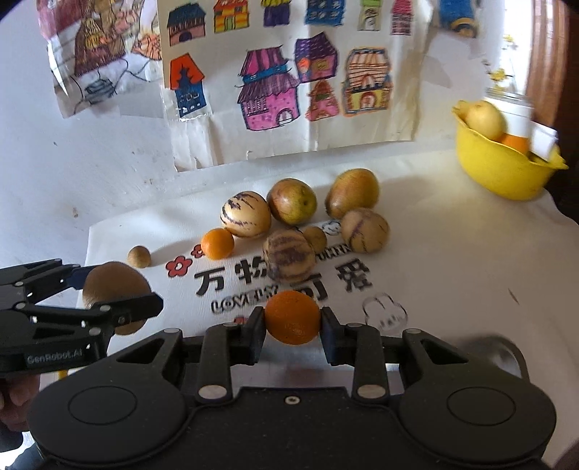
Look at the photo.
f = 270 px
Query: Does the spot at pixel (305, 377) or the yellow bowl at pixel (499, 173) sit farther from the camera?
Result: The yellow bowl at pixel (499, 173)
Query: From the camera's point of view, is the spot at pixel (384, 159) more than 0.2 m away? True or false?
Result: True
